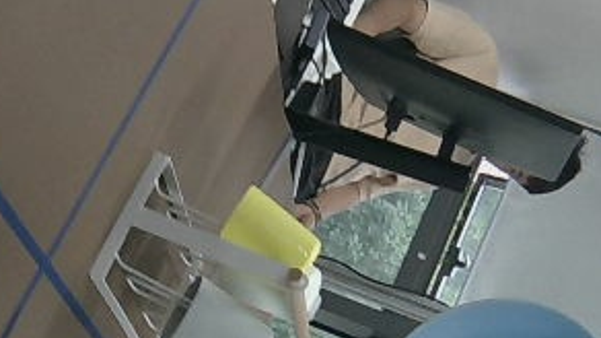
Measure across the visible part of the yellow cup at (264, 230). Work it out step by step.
Actual size ≈ 8.2 cm
Endpoints: (235, 210), (311, 263)
Size in the image = sqrt((311 - 235)^2 + (263 - 210)^2) = 93 px
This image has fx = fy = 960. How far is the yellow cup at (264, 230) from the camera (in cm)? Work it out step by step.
Depth = focal length * actual size / size in the image = 960 * 8.2 / 93 = 84.6 cm
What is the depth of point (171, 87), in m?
0.842
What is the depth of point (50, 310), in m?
0.778
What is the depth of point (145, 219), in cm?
83.9
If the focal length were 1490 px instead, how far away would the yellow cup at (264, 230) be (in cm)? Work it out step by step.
Depth = focal length * actual size / size in the image = 1490 * 8.2 / 93 = 131.4 cm
